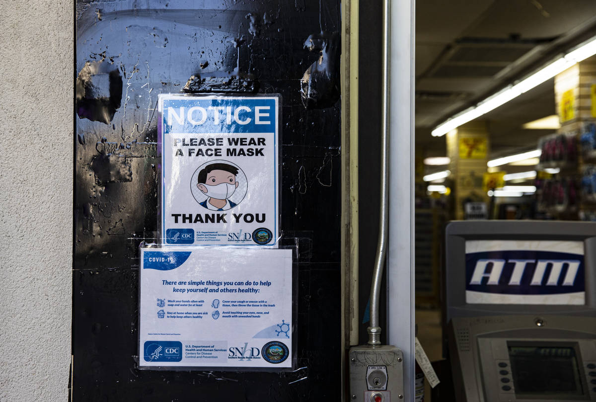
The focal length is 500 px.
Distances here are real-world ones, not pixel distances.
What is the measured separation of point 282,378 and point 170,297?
346mm

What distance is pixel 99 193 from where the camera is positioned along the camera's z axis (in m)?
1.27

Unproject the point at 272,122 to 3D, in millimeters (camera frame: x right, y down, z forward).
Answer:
(-65, -198, 1261)

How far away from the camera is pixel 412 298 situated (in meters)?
1.32

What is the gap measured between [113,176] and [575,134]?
5.74 meters

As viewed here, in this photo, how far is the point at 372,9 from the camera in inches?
52.2

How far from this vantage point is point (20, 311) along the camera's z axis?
52.6 inches

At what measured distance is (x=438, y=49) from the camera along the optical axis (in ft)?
21.9

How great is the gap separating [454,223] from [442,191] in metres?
16.2

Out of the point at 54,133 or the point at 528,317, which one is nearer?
the point at 54,133

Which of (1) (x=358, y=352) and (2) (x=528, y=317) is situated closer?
(1) (x=358, y=352)

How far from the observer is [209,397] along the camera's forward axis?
1.25m

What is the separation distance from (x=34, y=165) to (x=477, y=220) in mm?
1363

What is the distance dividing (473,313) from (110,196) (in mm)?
1164

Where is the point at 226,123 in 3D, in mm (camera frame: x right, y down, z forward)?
(-181, -194, 1261)

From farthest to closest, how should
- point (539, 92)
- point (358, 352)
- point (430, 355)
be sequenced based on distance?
1. point (539, 92)
2. point (430, 355)
3. point (358, 352)

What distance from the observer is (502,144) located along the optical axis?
47.5ft

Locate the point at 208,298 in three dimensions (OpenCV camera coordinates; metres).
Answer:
(-0.22, 0.24, 1.25)

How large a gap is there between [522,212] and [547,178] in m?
1.04

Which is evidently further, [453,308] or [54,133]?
[453,308]

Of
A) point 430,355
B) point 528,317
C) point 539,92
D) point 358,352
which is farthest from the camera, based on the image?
point 539,92

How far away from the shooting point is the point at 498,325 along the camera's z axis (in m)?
1.59

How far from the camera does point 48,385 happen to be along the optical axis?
52.4 inches
